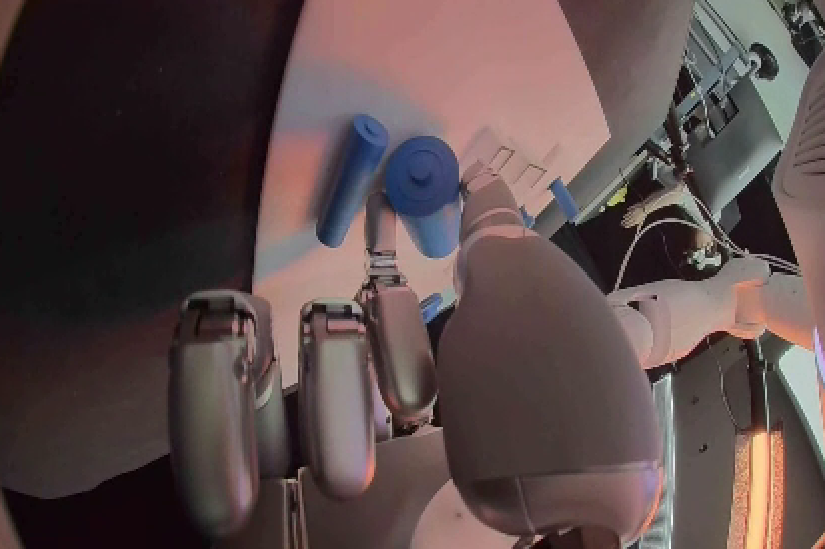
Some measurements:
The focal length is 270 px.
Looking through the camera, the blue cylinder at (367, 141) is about 8.6 centimetres away.
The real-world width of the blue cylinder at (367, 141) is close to 1.4 centimetres.
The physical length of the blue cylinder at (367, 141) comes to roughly 5.0 centimetres.
